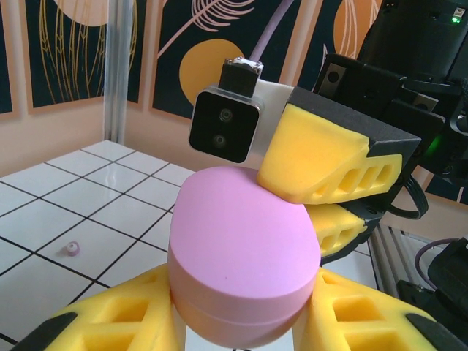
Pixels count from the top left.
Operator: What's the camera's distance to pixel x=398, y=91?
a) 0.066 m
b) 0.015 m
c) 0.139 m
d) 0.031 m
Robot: c
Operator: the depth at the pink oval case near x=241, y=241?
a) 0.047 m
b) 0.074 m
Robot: b
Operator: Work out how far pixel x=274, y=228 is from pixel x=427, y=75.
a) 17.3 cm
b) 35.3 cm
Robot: a
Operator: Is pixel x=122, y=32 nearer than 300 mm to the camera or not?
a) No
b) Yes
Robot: a
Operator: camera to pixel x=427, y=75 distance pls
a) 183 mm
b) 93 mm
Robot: a
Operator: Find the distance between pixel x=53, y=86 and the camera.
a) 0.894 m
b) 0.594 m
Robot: b
